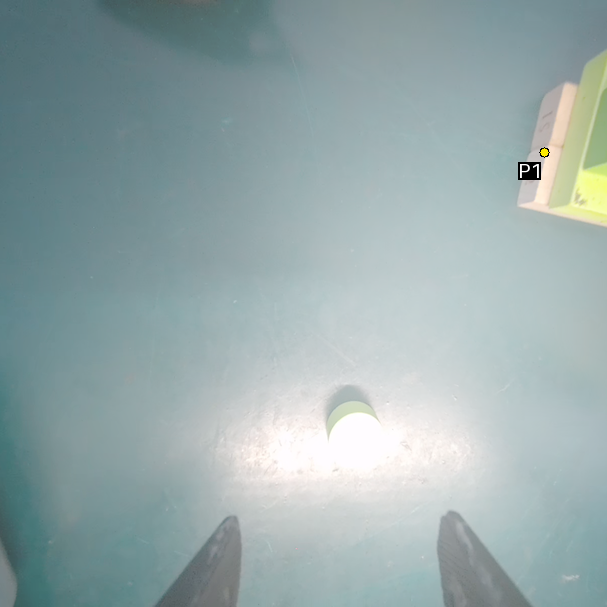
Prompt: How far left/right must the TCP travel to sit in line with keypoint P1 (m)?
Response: 0.099 metres to the right or so.

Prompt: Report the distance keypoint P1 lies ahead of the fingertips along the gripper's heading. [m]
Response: Still 0.117 metres.

